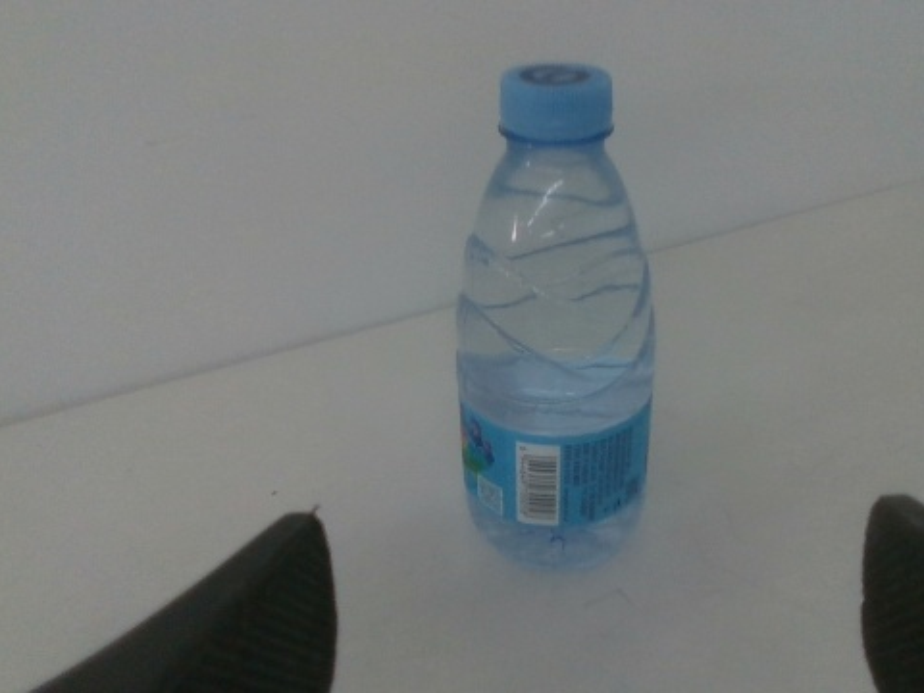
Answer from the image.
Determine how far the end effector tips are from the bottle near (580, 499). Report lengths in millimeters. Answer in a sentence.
Measured at the fingertips, my distance to the bottle near (580, 499) is 169 mm.
